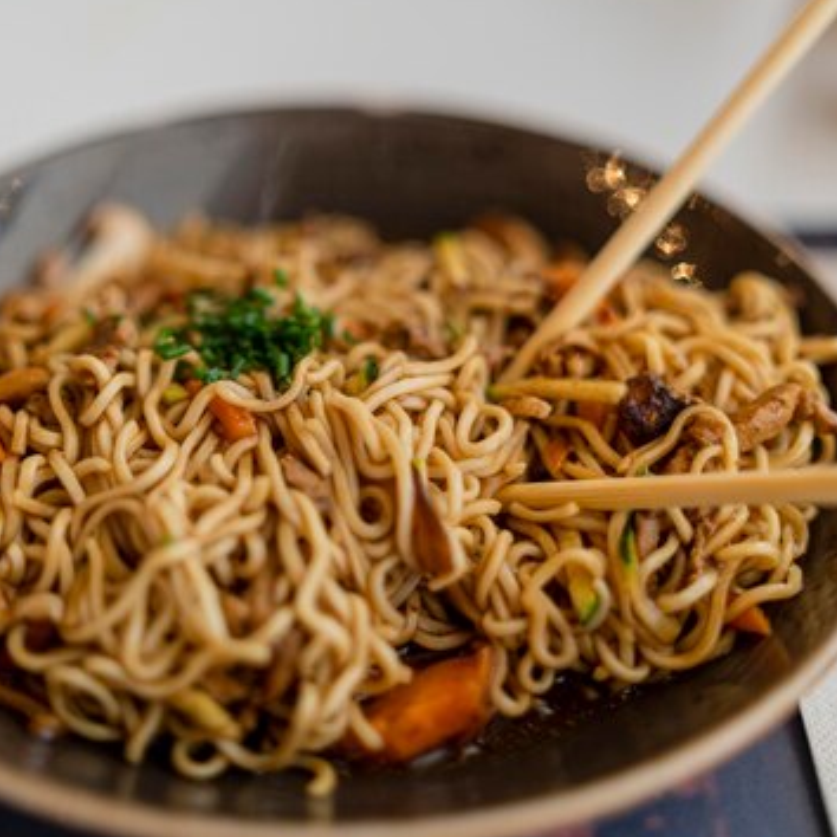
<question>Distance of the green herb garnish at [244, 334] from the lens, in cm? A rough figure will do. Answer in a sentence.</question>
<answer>From the lens, the green herb garnish at [244, 334] is about 49cm away.</answer>
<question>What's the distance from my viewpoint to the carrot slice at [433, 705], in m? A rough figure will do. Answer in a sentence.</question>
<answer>Along the camera's viewing axis, the carrot slice at [433, 705] is 0.44m out.</answer>
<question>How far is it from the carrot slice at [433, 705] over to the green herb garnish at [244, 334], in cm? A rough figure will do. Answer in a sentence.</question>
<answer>The 3D distance between the carrot slice at [433, 705] and the green herb garnish at [244, 334] comes to 10cm.</answer>
